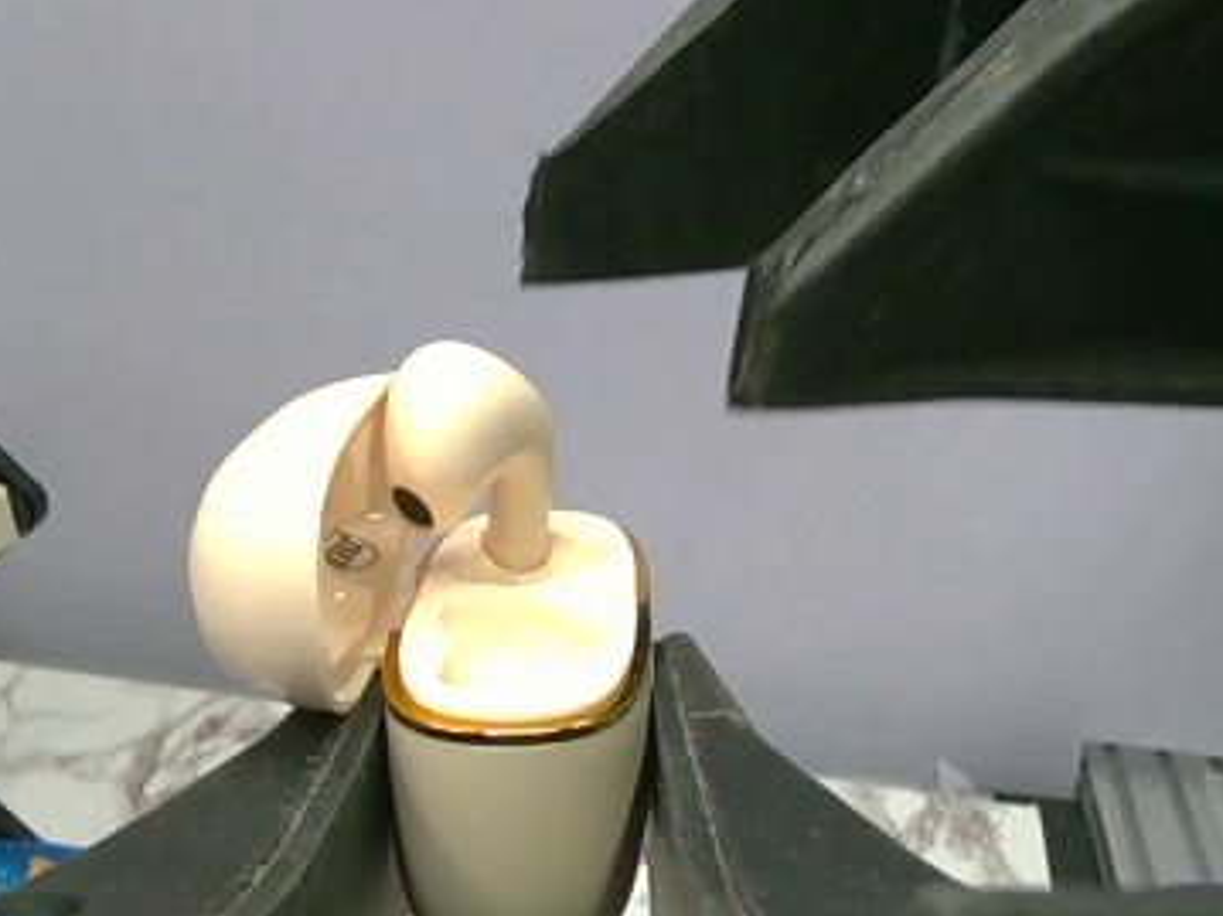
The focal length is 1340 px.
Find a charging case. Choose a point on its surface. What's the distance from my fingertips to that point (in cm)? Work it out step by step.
Where the fingertips would meet: pixel (531, 668), depth ≈ 14.9 cm
Charging case: pixel (516, 672), depth ≈ 11.1 cm
Forward = object depth − fingertip depth = 11.1 − 14.9 = -3.8 cm
Right of the fingertips ≈ 0.0 cm
Down from the fingertips ≈ -0.4 cm
Straight-line distance = √(forward² + right² + down²) = √((-3.8)² + 0.0² + (-0.4)²) = 3.8 cm
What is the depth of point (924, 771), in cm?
78.6
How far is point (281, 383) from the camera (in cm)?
77.2
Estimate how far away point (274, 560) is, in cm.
10.2
